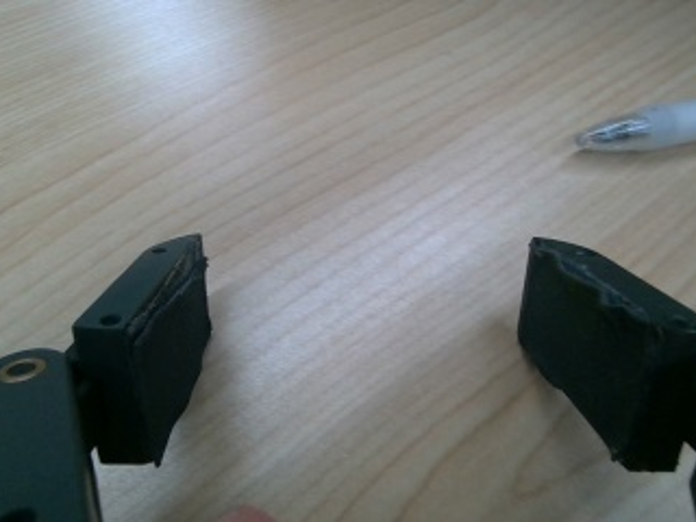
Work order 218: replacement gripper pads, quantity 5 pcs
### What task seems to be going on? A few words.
Possibly reaching for a pen

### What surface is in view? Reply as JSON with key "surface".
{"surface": "light wood-grain tabletop"}

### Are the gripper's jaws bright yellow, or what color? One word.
Black

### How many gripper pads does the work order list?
The work order lists 5 replacement gripper pads.

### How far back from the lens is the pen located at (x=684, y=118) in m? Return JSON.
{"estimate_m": 0.127}

